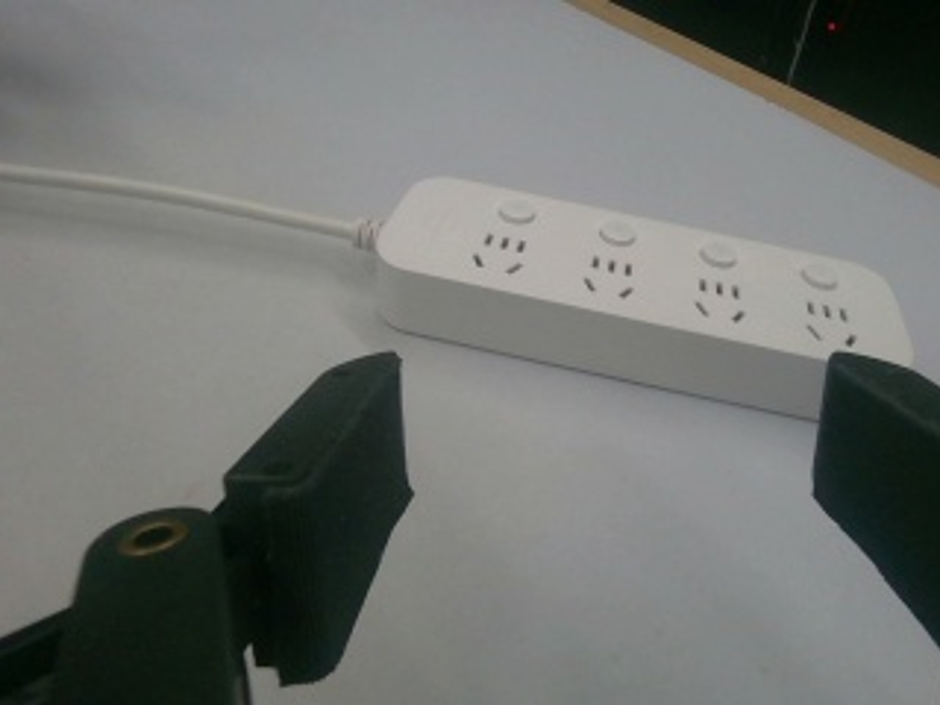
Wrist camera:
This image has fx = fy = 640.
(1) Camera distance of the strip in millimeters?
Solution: roughly 231 mm
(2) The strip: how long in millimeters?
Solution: roughly 194 mm
